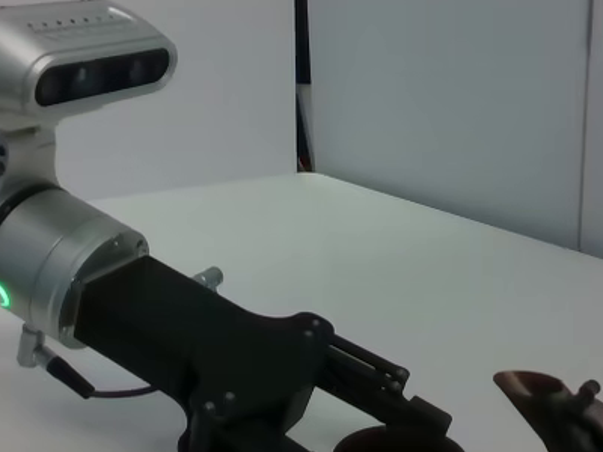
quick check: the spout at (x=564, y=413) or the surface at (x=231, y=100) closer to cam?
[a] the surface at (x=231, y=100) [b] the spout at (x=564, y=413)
[b] the spout at (x=564, y=413)
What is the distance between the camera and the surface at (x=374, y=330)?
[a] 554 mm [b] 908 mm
[a] 554 mm
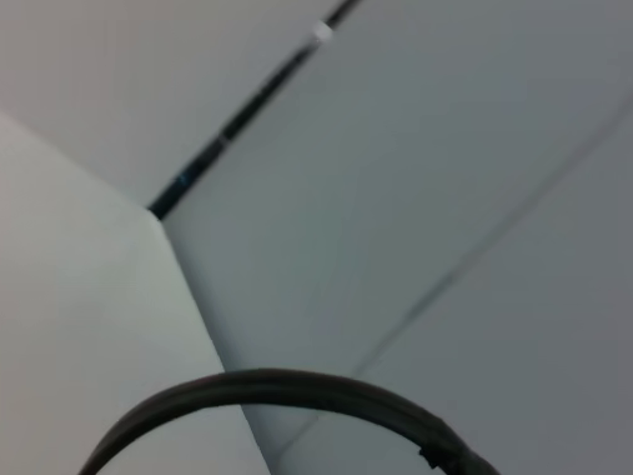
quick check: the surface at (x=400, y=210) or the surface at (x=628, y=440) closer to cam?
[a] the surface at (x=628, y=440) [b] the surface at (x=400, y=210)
[a] the surface at (x=628, y=440)
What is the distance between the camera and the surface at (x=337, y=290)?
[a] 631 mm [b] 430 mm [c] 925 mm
[a] 631 mm
